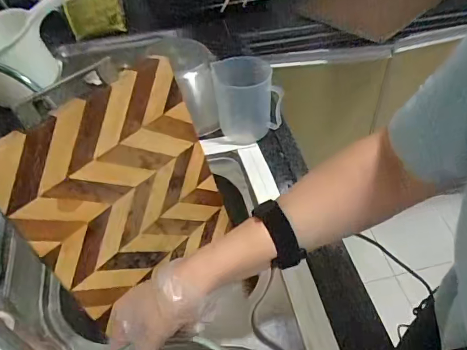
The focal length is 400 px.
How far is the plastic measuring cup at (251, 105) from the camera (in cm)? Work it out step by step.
Endpoints: (246, 55), (246, 144)
True span ≈ 14.6 cm
Span in pixels = 144 - 55 = 89 px
Distance = focal length * true span / span in pixels = 400 * 14.6 / 89 = 65.6 cm
